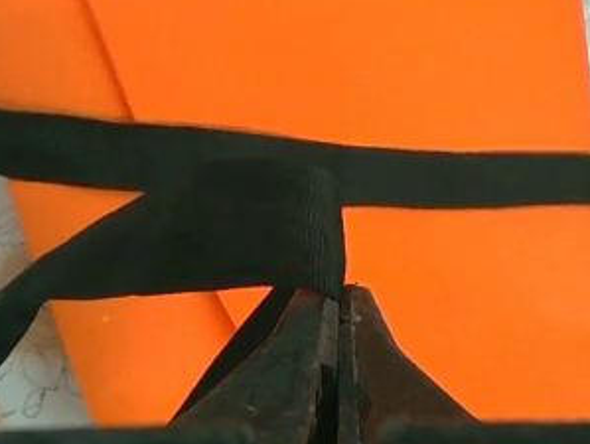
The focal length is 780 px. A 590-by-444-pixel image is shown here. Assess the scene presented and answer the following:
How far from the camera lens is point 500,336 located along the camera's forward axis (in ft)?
1.045

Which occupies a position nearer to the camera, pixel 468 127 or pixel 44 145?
pixel 44 145

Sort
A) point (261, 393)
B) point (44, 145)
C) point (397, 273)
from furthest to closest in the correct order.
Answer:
point (397, 273)
point (44, 145)
point (261, 393)

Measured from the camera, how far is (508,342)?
1.050ft

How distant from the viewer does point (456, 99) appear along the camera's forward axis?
327mm

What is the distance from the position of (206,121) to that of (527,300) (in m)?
0.157

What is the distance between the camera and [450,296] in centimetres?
31.2

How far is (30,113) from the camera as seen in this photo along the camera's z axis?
10.62 inches

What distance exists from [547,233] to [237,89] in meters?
0.152

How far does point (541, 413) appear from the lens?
1.060 feet

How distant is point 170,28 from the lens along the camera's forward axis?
0.285 metres

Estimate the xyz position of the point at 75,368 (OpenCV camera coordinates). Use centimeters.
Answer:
(-7.5, 5.0, 27.2)

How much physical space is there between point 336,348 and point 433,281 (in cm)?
20.9

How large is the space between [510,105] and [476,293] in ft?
0.278

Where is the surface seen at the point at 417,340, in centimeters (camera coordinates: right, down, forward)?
(4.8, 4.6, 30.3)

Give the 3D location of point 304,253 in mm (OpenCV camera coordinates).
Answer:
(2, 6, 145)

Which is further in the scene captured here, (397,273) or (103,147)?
(397,273)

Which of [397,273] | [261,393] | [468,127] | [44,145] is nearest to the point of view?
[261,393]

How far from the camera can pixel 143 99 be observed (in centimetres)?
27.7

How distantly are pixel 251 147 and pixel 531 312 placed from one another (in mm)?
142

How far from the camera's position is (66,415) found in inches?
11.37

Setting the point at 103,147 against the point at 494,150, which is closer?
the point at 103,147

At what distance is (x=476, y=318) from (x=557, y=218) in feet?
0.209
